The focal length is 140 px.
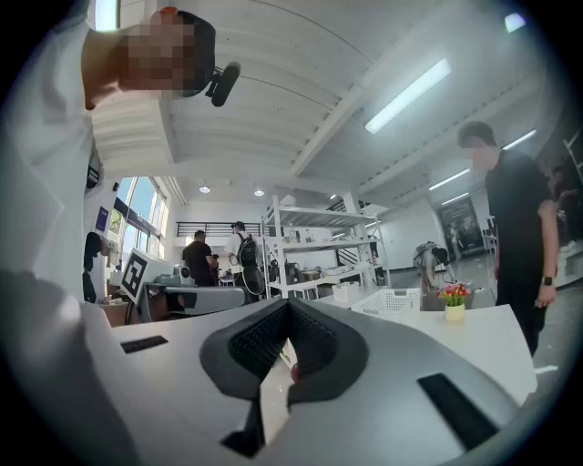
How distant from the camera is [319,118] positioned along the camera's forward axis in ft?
4.966

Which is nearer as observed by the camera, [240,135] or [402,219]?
[240,135]

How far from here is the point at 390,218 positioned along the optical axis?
17.463ft

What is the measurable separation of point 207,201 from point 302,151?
24.412 feet

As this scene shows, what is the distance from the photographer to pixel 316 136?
171.8 centimetres

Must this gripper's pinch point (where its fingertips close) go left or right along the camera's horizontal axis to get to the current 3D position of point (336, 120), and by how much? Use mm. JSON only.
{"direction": "right", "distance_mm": 575}

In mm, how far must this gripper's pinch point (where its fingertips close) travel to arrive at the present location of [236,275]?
2237

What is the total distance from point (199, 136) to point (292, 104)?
4.320 ft

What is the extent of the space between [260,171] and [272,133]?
2.209 feet

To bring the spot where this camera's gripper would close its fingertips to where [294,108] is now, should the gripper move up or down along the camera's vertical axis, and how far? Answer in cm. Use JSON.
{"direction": "up", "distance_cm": 156.1}

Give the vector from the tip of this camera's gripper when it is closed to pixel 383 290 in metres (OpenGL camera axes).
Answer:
(0.634, -0.346, -0.658)

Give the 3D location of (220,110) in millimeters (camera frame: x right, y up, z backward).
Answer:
(-822, 1441, -1219)

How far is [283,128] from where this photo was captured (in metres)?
1.649

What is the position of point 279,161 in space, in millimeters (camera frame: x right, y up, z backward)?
(-188, 1246, -2300)

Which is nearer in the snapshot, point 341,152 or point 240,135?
point 240,135

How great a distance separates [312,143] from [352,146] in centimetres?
79.3

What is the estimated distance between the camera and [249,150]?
1.962 metres

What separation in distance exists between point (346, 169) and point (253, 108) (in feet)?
7.061

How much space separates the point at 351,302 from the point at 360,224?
1734 mm

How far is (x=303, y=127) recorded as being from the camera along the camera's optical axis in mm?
1657

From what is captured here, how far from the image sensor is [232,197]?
7582 mm

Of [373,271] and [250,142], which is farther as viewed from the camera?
[373,271]

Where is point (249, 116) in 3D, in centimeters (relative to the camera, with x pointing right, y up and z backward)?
(-50.7, 143.9, -138.2)

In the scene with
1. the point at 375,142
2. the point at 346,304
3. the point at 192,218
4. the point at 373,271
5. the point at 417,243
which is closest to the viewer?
the point at 346,304

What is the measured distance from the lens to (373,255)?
222.0 centimetres

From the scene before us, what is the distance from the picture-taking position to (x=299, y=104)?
129.7cm

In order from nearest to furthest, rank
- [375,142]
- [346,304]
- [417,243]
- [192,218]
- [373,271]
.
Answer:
[346,304] → [375,142] → [373,271] → [417,243] → [192,218]
